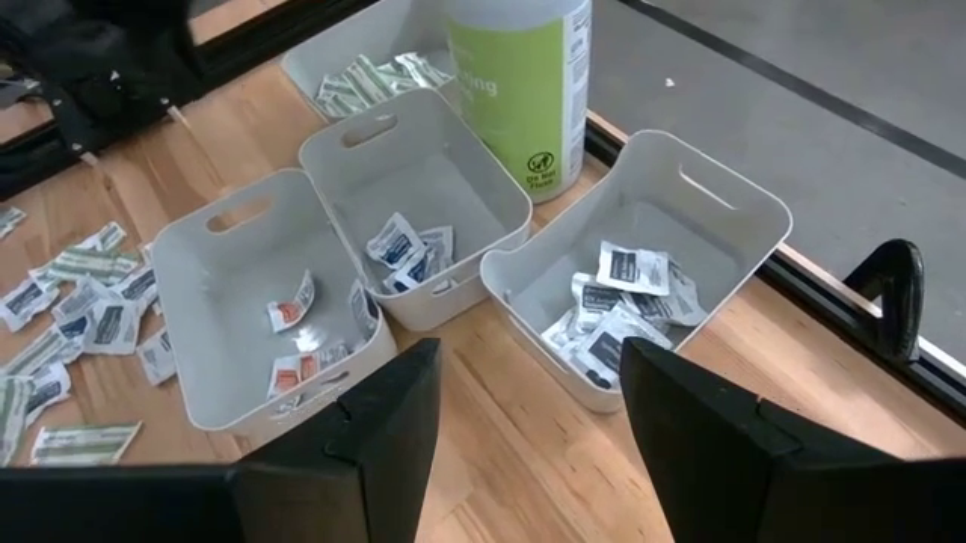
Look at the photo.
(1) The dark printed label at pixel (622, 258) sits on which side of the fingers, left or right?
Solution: Right
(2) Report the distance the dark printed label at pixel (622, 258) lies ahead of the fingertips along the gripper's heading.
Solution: 0.286 metres
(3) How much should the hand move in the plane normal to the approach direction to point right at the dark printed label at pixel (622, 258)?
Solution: 0.097 metres right and 0.076 metres down
